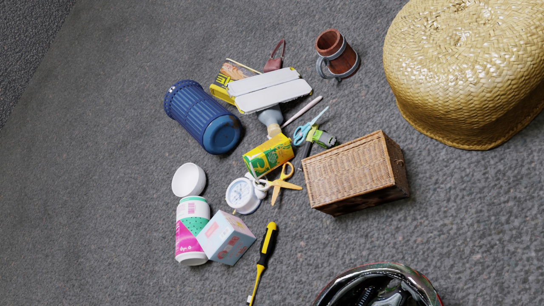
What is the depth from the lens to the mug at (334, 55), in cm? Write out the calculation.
Edges: (338, 31), (338, 81)
Physical span parallel to the image plane: about 12.6 cm
Span in the image = 81 - 31 = 50 px
Focal length: about 390 px
Depth = focal length * physical span / span in the image = 390 * 12.6 / 50 = 98.3 cm
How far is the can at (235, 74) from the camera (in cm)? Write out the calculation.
Edges: (244, 65), (223, 100)
Physical span parallel to the image plane: about 11.9 cm
Span in the image = sqrt((244 - 223)^2 + (100 - 65)^2) = 41 px
Depth = focal length * physical span / span in the image = 390 * 11.9 / 41 = 113.2 cm
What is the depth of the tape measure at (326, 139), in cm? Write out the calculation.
Edges: (314, 132), (336, 145)
Physical span parallel to the image plane: about 5.9 cm
Span in the image = sqrt((336 - 314)^2 + (145 - 132)^2) = 26 px
Depth = focal length * physical span / span in the image = 390 * 5.9 / 26 = 88.5 cm
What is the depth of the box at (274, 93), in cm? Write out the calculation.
Edges: (233, 100), (304, 79)
Physical span parallel to the image plane: about 19.5 cm
Span in the image = sqrt((304 - 233)^2 + (100 - 79)^2) = 74 px
Depth = focal length * physical span / span in the image = 390 * 19.5 / 74 = 102.8 cm
